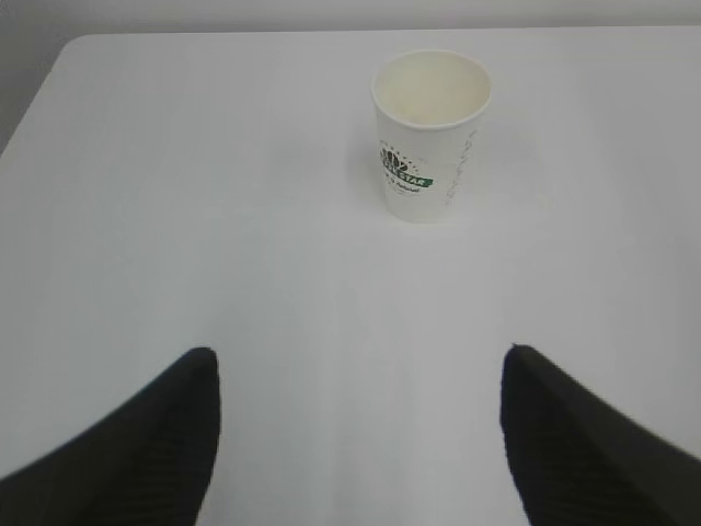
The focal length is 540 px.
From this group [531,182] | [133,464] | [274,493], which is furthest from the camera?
[531,182]

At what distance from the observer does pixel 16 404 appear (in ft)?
1.16

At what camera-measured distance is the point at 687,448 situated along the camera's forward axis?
1.078ft

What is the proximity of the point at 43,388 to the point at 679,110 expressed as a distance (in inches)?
23.29

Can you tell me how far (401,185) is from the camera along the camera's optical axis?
41.4cm

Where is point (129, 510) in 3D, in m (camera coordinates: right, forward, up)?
(-0.030, 0.075, -0.036)

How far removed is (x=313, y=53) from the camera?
59.6cm

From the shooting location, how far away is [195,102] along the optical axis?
1.793ft

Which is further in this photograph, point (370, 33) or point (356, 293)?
point (370, 33)

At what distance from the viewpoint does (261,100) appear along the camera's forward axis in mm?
547

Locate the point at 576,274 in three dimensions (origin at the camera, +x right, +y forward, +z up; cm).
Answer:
(17.0, 40.9, -2.2)

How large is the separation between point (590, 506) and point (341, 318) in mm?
314

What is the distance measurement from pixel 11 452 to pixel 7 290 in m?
0.13

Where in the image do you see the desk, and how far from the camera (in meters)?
(220, 219), 0.451 meters

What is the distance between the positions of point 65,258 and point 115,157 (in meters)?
0.12

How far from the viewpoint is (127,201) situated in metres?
0.47

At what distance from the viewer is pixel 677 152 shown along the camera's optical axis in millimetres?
488
